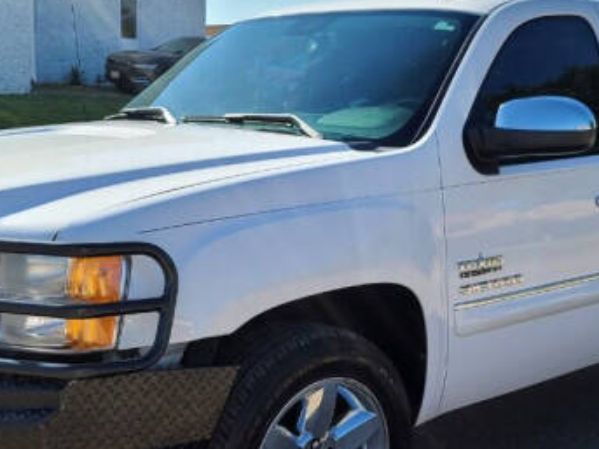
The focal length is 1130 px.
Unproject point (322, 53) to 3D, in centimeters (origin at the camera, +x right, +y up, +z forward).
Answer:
(9, 65, 436)

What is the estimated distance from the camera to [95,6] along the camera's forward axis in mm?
31529

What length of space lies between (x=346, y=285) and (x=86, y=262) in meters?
0.87

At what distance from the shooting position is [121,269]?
2.88m

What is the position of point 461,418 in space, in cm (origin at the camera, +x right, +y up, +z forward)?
(78, -94, 539)

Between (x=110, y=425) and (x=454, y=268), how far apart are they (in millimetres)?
1395

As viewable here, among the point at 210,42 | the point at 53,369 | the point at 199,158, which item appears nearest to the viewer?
the point at 53,369

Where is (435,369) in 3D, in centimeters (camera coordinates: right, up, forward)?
(46, -49, 378)

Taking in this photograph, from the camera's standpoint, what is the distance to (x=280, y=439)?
330 centimetres

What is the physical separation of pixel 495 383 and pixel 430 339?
50 cm

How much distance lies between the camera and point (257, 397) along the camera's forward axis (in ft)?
10.3

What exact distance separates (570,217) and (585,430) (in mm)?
1493

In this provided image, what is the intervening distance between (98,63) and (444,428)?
2756 cm

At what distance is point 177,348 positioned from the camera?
299 centimetres

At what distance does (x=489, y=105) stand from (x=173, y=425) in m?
1.78

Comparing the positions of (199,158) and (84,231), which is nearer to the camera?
(84,231)

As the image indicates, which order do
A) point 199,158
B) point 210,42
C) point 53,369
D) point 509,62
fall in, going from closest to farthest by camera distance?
point 53,369
point 199,158
point 509,62
point 210,42

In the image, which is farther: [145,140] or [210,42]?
[210,42]

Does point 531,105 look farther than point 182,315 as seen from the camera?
Yes

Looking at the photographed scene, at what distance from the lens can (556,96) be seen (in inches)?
161

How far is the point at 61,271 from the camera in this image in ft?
9.49

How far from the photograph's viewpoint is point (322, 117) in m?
4.02

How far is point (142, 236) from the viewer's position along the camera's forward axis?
2.92 m
